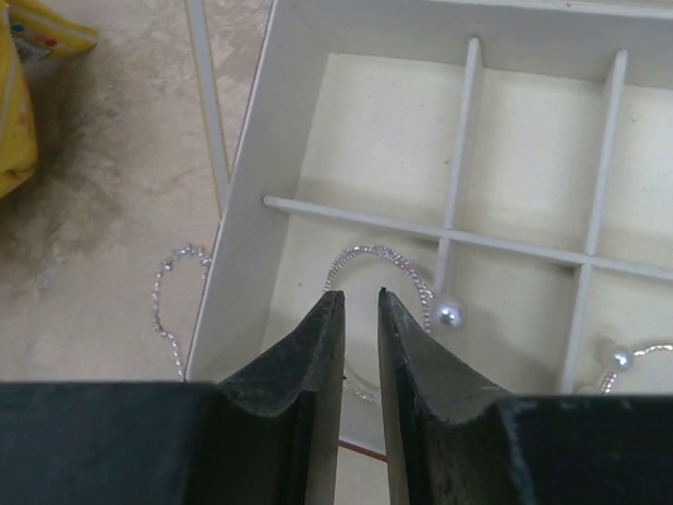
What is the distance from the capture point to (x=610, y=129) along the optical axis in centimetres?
17.7

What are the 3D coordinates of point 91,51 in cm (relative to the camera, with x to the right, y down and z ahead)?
(-15.0, -12.3, 30.7)

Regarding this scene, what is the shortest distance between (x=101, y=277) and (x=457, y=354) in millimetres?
206

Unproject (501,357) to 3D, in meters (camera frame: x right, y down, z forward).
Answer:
(0.073, 0.047, 0.217)

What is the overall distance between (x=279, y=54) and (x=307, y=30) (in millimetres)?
27

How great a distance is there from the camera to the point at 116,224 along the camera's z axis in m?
0.29

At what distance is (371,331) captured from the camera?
9.32 inches

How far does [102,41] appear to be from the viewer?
30.5cm

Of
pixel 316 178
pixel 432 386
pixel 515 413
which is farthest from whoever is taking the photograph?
pixel 316 178

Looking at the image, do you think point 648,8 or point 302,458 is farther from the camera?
point 648,8

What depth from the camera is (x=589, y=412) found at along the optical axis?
0.03 meters

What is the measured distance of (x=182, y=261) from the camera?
0.28 metres

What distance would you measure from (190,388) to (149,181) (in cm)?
27.5

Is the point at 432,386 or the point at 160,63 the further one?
the point at 160,63

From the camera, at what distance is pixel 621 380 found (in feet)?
0.65

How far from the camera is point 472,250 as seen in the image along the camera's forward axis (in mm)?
224

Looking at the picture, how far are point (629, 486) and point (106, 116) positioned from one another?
1.071ft

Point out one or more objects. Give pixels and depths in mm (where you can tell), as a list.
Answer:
- wooden jewelry box (240, 220): 207 mm
- pearl-tipped hoop (379, 251)
